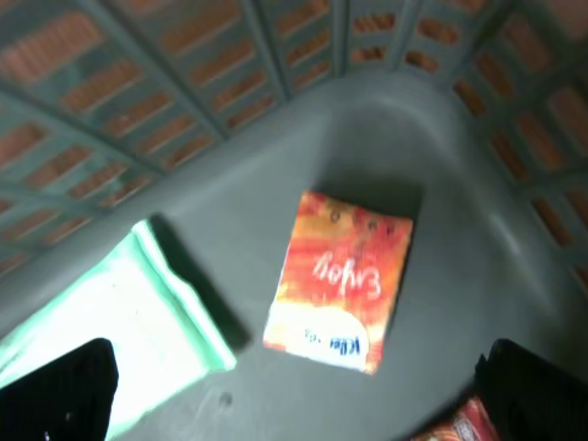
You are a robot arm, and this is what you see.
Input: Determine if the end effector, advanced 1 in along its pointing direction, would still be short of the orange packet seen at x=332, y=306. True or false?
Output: True.
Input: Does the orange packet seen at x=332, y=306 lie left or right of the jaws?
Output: Right.
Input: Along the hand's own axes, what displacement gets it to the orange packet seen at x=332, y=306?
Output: 0.7 in to the right, 1.6 in down and 2.8 in forward.
